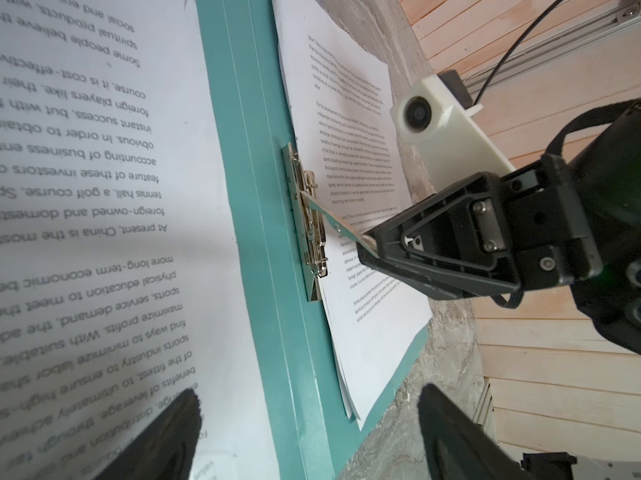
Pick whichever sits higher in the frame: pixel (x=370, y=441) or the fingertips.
the fingertips

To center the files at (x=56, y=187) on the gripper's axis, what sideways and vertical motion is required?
8.1 cm to the left, 6.5 cm up

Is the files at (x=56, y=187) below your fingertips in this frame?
no

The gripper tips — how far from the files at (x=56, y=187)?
approx. 10.7 cm

